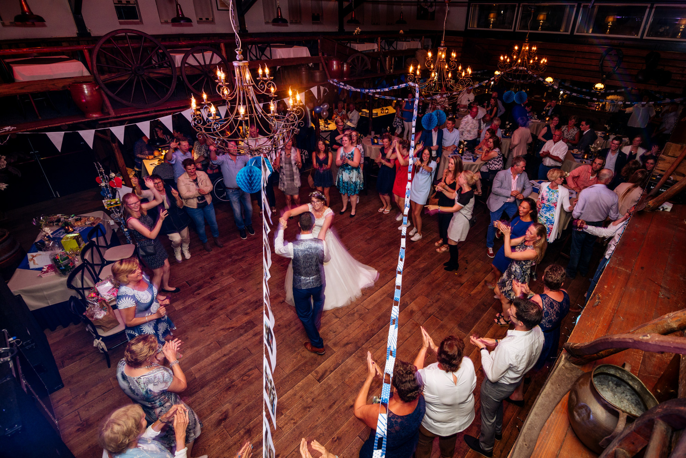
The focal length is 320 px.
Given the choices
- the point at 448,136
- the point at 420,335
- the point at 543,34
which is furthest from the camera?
the point at 543,34

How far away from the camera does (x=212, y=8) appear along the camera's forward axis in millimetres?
9375

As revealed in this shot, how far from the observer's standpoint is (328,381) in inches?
123

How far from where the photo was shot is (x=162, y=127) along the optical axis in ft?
21.9

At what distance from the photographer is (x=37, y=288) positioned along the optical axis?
3.24 metres

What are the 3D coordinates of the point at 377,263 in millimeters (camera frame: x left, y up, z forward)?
(-500, -505, 4676)

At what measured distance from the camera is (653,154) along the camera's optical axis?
16.3 feet

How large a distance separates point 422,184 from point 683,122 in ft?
17.8

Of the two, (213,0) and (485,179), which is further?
(213,0)

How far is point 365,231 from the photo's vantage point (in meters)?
5.45

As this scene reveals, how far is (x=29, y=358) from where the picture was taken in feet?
9.02

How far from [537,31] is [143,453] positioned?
47.5ft

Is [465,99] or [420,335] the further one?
[465,99]

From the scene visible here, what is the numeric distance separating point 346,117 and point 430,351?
5.87 m

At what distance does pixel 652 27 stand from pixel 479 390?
11938mm

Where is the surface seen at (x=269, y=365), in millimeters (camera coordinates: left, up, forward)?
(644, -1205, 2816)

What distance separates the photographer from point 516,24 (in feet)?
37.2

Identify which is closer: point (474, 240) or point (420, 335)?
point (420, 335)

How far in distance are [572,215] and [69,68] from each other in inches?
349

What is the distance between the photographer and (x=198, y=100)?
5453 millimetres

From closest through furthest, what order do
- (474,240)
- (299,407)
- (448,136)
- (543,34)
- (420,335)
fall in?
1. (299,407)
2. (420,335)
3. (474,240)
4. (448,136)
5. (543,34)

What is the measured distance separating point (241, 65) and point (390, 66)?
22.4 feet

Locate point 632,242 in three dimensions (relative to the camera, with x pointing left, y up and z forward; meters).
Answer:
(-2.41, -0.11, 2.66)
